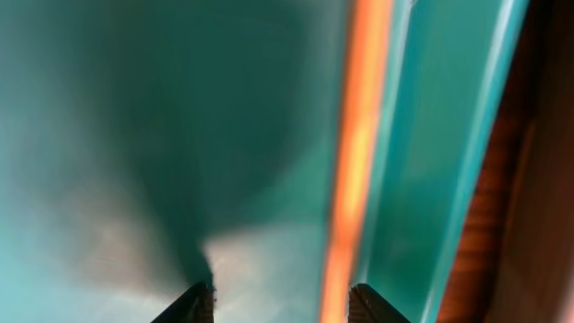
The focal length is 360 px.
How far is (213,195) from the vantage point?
8.4 centimetres

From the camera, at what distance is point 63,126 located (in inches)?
2.84

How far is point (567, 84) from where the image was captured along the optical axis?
88 mm

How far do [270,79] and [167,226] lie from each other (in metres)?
0.043

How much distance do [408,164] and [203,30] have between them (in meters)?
0.057

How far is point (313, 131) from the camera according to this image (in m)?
0.082

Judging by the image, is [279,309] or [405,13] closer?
[405,13]

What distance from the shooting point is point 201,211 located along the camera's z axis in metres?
0.085

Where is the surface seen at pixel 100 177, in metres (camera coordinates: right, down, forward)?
(-0.041, 0.004, 0.077)

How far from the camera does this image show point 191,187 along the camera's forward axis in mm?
82

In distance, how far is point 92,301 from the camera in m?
0.089

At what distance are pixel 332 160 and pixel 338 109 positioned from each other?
12mm

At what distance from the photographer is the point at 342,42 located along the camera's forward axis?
0.075m

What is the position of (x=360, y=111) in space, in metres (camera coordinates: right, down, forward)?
(0.017, -0.011, 0.082)

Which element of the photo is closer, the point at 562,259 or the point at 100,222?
the point at 100,222

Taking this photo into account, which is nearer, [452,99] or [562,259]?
[452,99]

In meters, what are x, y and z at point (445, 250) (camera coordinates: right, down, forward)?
(0.045, 0.025, 0.100)

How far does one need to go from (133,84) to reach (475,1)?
0.073 metres

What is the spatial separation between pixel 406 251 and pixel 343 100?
0.158 feet

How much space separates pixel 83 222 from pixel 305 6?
6.9 cm

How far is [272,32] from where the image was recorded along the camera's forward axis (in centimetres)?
7.3
